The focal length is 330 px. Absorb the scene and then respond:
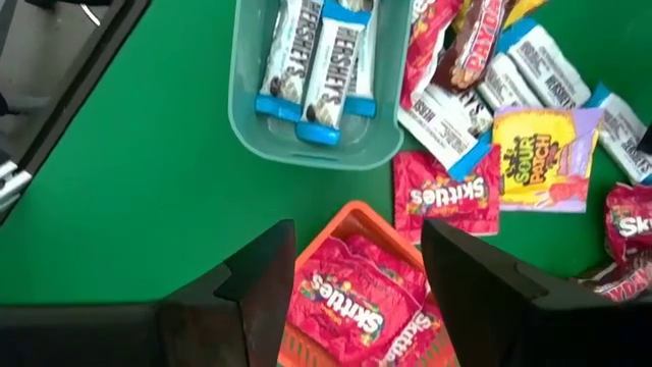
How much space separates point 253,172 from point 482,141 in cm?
17.3

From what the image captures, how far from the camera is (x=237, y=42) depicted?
0.595ft

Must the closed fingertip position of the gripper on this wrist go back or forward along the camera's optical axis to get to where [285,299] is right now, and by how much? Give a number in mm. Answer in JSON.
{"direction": "back", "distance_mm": 19}

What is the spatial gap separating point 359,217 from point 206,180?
0.118 m

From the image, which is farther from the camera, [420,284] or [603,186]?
[603,186]

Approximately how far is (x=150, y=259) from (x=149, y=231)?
22mm

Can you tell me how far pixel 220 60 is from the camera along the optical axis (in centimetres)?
24.0

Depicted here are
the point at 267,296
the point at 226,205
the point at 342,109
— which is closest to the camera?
the point at 267,296

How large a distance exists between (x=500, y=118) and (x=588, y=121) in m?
0.065

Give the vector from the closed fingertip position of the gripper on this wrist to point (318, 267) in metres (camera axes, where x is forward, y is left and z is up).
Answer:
(0.126, 0.015, -0.041)

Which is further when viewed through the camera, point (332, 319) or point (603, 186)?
point (603, 186)

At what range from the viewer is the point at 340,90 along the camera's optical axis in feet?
0.747

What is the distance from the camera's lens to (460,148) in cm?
24.3

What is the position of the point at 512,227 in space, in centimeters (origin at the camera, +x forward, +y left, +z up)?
(26.9, -15.4, -3.7)

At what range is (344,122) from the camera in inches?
9.63

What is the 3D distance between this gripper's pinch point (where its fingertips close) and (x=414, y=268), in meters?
0.143

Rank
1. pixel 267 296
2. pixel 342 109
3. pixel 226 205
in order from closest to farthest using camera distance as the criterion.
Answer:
pixel 267 296 → pixel 342 109 → pixel 226 205

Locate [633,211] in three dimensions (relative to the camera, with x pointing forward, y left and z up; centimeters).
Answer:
(25.3, -23.8, -2.2)

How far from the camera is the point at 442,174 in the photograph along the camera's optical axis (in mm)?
249

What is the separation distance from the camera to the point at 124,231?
0.825 ft

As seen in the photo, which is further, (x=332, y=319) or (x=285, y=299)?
(x=332, y=319)

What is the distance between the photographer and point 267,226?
25.7 cm

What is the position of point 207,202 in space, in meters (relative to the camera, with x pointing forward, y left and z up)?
(0.252, 0.089, -0.015)

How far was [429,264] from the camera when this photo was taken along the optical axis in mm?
99

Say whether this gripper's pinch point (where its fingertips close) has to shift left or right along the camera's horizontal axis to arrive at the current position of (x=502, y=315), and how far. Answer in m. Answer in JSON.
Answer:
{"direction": "right", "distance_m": 0.025}

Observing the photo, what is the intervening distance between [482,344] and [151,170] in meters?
0.243

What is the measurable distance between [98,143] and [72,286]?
4.49 inches
